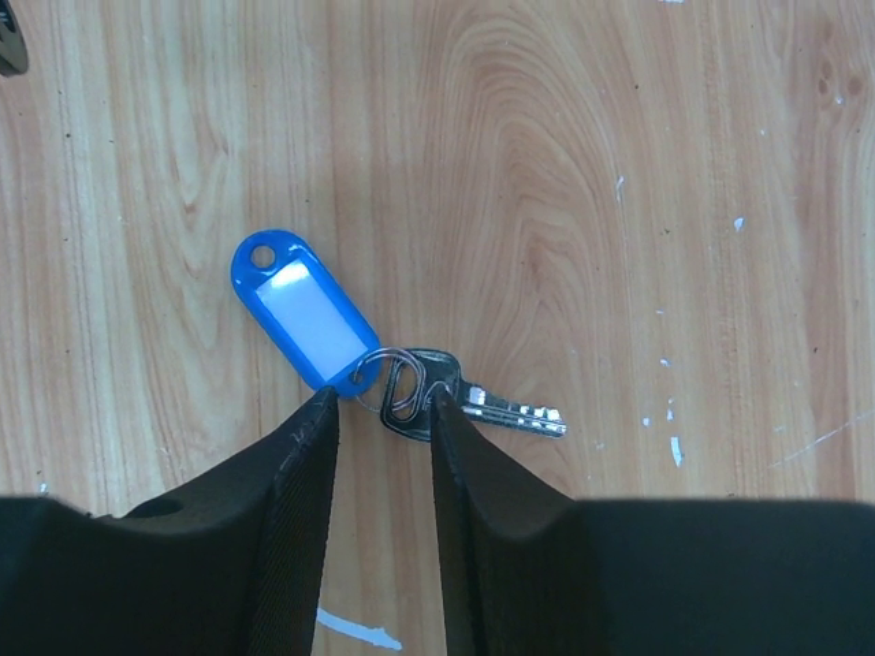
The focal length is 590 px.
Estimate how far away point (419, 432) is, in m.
0.159
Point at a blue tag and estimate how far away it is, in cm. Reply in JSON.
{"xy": [289, 290], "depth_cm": 14.8}
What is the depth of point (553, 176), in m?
0.164
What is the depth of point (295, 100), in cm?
15.2
